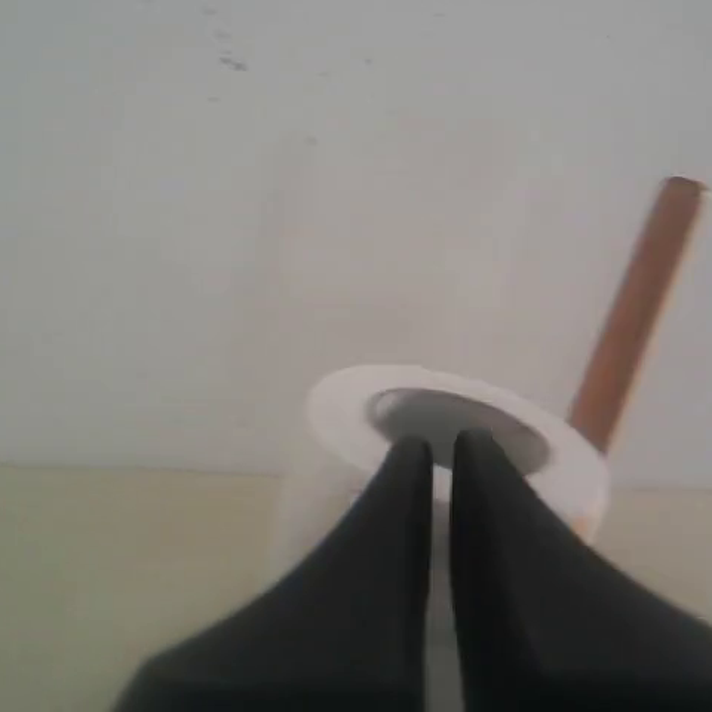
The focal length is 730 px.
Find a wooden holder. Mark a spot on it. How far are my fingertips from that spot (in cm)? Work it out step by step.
Where the fingertips would meet: at (452, 517), depth ≈ 12.0 cm
Wooden holder: at (638, 312), depth ≈ 34.7 cm
Ahead = object depth - fingertip depth = 34.7 - 12.0 = 22.7 cm
Right of the fingertips ≈ 9.2 cm
Down from the fingertips ≈ -3.7 cm
Total distance = √(ahead² + right² + down²) = √(22.7² + 9.2² + (-3.7)²) = 24.8 cm
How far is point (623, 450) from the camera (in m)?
0.75
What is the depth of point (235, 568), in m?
0.50
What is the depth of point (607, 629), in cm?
6.2
